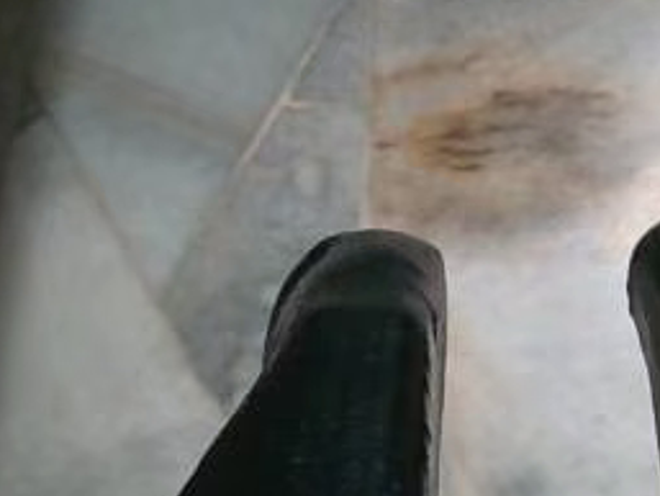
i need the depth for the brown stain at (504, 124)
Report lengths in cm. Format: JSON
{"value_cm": 64.9}
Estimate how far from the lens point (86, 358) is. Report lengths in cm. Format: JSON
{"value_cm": 71.2}
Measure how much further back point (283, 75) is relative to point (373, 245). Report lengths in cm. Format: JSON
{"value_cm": 57.4}
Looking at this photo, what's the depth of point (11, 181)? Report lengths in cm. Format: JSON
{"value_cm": 72.7}
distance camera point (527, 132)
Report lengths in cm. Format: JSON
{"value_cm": 64.7}
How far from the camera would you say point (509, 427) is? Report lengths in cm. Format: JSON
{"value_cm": 65.0}
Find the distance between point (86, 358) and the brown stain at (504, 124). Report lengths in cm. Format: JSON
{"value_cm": 31.4}
